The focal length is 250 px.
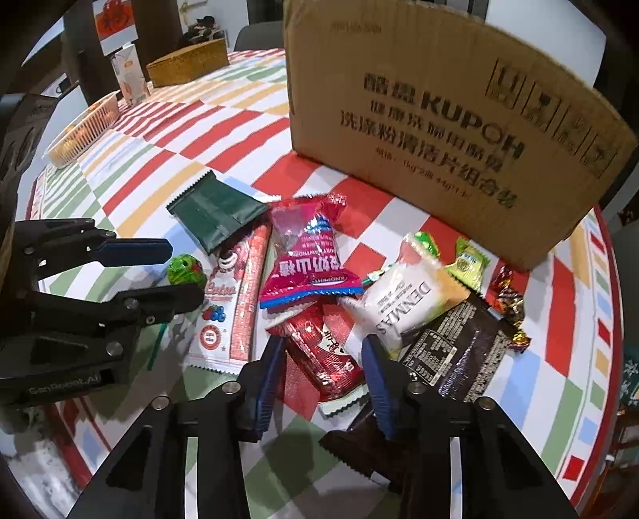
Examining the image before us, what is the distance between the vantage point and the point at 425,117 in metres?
0.115

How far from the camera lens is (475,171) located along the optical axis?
0.121 m

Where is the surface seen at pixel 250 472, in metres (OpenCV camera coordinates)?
(-0.040, 0.109, 0.099)

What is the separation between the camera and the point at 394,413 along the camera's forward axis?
69 mm

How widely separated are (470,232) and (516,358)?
100 millimetres

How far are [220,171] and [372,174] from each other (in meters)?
0.141

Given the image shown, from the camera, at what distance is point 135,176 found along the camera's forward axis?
0.217 meters

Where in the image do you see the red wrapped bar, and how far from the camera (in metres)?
(323, 355), 0.117 metres

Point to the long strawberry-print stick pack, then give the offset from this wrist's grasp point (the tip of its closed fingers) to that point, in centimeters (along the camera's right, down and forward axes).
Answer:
(236, 303), offset (-5.1, -2.1, 0.5)

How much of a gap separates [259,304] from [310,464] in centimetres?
9.8

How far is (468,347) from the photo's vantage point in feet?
0.381

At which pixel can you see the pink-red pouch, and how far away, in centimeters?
[309,255], 13.1 centimeters

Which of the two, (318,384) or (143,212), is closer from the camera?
(318,384)

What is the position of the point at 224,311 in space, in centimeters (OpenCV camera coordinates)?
(-5.7, 2.1, 13.2)

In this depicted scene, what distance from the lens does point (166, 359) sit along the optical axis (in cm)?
12.7

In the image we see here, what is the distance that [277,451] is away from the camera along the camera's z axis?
0.349ft

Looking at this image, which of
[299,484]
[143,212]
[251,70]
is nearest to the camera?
[299,484]

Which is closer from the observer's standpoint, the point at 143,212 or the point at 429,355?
the point at 429,355

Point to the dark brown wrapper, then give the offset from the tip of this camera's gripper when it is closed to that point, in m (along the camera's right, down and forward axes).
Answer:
(455, 351), offset (0.071, 0.005, -0.013)

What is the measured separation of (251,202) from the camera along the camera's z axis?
0.163m

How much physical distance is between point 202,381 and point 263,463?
0.193ft
